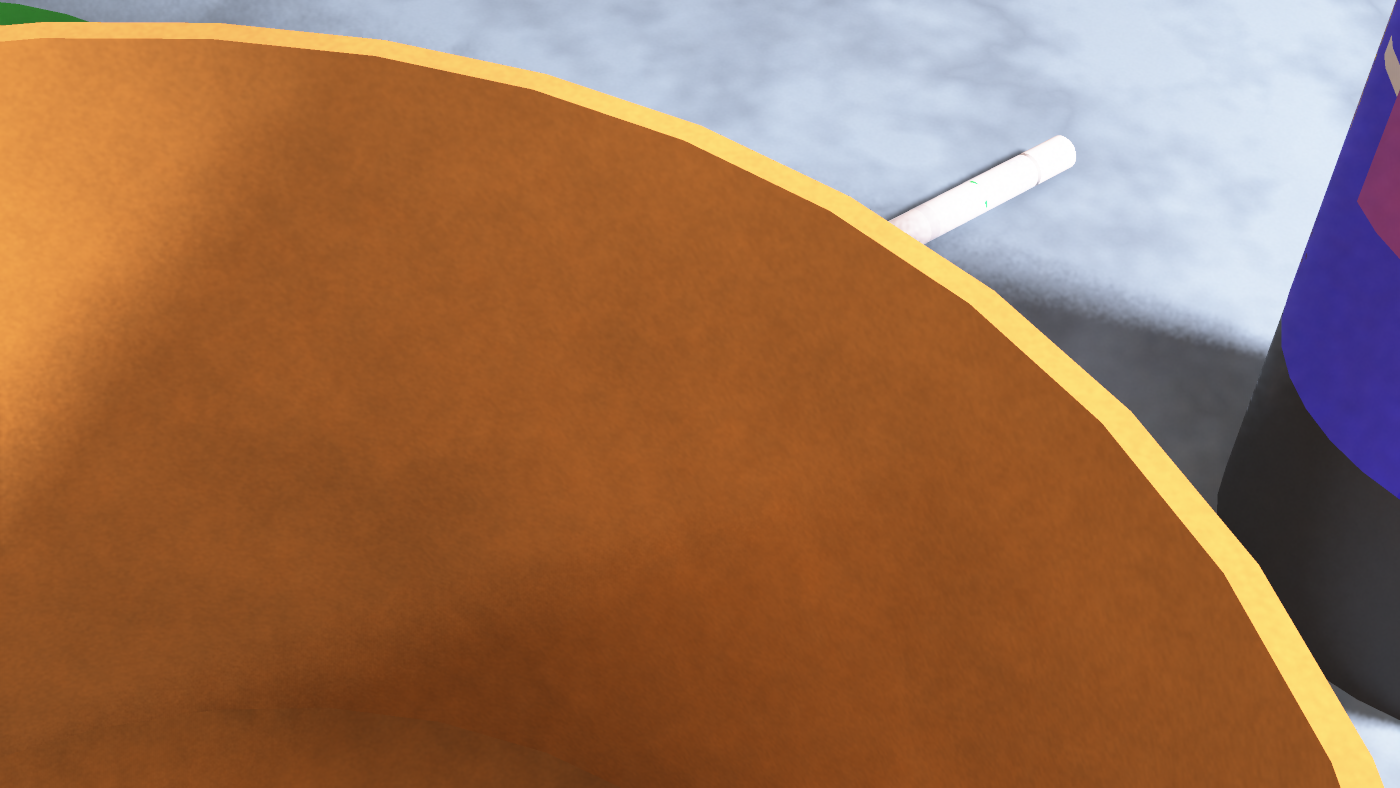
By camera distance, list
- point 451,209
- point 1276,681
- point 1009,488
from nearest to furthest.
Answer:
1. point 1276,681
2. point 1009,488
3. point 451,209

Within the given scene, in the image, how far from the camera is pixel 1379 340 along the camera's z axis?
0.231 metres

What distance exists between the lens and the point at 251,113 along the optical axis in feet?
0.591

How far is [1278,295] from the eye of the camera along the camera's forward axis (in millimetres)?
331

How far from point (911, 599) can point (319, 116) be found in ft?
0.259

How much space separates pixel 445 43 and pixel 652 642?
203 mm

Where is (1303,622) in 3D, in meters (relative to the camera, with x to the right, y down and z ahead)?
(0.092, 0.035, 0.264)

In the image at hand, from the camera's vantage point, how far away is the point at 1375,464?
23.9cm

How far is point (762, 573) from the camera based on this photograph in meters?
0.195

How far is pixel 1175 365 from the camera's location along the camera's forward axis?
1.034 feet

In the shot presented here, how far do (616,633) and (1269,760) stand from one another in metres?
0.108

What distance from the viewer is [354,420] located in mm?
209

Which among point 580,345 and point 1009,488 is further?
point 580,345

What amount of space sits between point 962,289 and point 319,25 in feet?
0.878

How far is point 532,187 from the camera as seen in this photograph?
0.179m

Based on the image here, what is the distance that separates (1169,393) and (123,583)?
0.182 meters

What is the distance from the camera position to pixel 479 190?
18.1cm

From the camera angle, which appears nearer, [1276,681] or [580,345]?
[1276,681]

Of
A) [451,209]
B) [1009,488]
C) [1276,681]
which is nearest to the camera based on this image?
[1276,681]

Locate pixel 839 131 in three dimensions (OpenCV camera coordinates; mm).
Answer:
(29, -55, 364)

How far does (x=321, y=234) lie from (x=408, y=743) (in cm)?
8.8

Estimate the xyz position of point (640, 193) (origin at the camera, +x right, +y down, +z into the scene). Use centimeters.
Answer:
(-0.6, -2.0, 17.2)

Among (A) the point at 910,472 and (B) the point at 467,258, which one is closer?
(A) the point at 910,472
